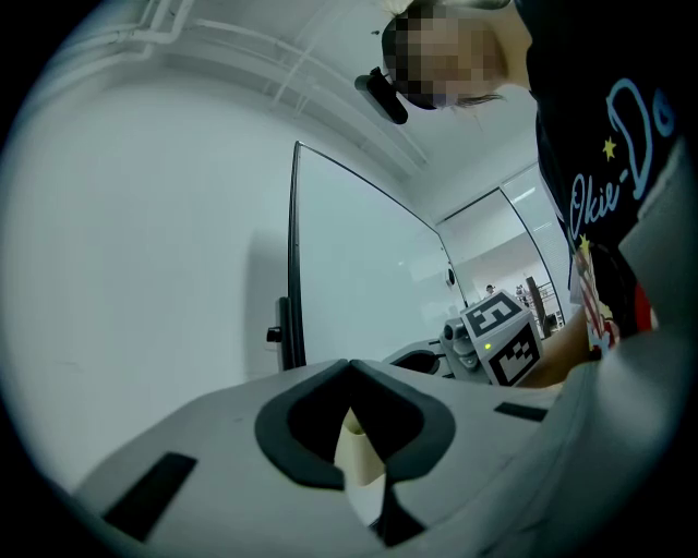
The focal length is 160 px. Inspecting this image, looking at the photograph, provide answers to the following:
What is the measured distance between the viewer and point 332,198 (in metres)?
0.417

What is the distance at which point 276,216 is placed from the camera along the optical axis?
614 millimetres

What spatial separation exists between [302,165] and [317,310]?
0.397 metres

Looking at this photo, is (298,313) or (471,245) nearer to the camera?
(298,313)

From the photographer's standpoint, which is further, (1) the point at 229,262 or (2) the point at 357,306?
(1) the point at 229,262

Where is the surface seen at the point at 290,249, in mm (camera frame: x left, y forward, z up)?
(105, 283, 53)

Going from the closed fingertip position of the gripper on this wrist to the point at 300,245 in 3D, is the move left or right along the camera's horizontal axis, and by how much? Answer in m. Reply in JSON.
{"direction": "left", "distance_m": 0.100}

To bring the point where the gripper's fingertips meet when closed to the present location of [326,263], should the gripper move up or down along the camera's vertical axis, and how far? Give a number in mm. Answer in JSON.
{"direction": "up", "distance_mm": 84}

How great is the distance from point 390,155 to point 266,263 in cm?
211.1

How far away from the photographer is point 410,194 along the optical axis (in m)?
2.198

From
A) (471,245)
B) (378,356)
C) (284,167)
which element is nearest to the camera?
(378,356)

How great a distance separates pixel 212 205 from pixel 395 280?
66.8 centimetres

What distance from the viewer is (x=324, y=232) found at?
0.354 meters

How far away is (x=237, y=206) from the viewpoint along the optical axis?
20.18 inches

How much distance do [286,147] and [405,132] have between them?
161.9 cm

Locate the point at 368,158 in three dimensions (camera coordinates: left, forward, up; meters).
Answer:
(-0.231, 1.755, 1.481)

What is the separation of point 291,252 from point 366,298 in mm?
187

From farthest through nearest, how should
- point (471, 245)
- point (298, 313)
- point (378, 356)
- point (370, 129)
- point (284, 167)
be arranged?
point (471, 245)
point (370, 129)
point (284, 167)
point (378, 356)
point (298, 313)

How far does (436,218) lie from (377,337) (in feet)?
7.137

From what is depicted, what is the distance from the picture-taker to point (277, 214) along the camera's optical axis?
62.2 centimetres

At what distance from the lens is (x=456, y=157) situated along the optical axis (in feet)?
5.380

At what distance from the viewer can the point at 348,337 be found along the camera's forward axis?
29.3cm

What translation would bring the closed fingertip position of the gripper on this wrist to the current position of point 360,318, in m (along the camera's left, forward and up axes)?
(-0.015, 0.220, -0.029)

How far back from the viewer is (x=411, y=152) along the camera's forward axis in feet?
5.949

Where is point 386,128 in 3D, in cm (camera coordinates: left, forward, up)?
(-43.8, 150.6, 177.2)

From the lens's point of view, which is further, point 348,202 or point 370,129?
point 370,129

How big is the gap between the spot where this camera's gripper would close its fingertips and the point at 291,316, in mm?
155
